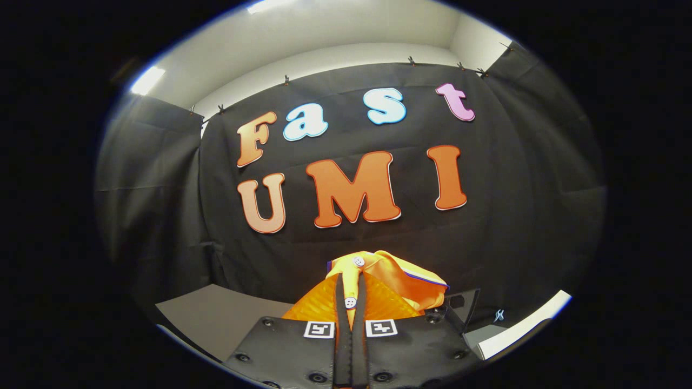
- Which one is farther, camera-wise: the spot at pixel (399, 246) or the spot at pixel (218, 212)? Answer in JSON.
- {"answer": "spot at pixel (218, 212)"}
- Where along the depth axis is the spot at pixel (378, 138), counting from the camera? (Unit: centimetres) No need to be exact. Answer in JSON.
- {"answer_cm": 73}
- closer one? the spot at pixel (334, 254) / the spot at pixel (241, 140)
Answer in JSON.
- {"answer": "spot at pixel (334, 254)"}
